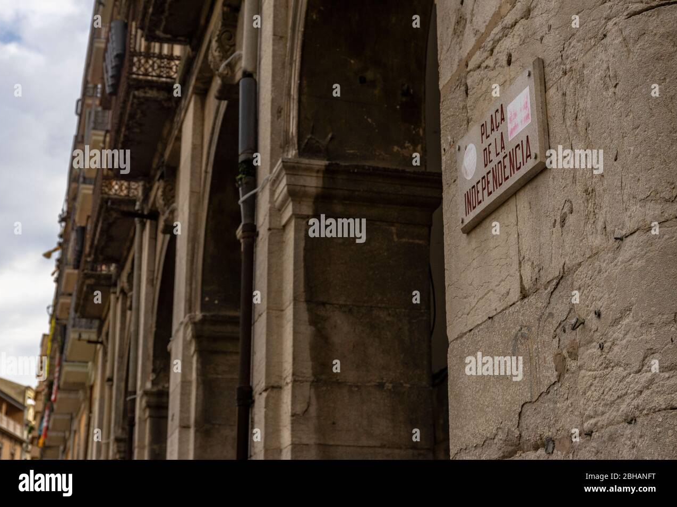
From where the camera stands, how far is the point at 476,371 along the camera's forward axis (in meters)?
3.62

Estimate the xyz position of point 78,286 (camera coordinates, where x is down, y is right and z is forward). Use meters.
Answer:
(0.76, -5.95, 23.30)

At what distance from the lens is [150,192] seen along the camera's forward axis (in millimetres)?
15176

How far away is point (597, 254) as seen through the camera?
9.54ft

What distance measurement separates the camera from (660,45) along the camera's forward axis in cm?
279

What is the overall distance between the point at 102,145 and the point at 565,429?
66.6 feet

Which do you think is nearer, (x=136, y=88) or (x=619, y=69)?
(x=619, y=69)

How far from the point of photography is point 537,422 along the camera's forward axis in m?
3.18

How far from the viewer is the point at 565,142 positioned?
10.3ft

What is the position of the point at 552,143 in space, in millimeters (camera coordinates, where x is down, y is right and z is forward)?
(-351, 681, 3237)

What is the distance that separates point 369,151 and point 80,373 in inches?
1021

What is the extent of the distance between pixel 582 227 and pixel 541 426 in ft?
2.10

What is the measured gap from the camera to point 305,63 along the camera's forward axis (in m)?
7.31

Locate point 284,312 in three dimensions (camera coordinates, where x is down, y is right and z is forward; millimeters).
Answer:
(399, -368, 6910)

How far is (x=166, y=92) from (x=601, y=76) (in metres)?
10.4

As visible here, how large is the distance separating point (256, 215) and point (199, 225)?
332cm

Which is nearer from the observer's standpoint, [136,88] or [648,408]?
[648,408]

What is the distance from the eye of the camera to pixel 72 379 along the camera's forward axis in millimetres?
31724

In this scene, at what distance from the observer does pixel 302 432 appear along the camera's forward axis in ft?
21.3

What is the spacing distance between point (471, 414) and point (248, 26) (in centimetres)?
530

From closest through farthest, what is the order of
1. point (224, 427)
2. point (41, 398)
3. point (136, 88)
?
point (224, 427) → point (136, 88) → point (41, 398)

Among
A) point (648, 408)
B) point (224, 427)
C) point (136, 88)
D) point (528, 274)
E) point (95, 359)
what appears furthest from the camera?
point (95, 359)

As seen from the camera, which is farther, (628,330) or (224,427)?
(224,427)
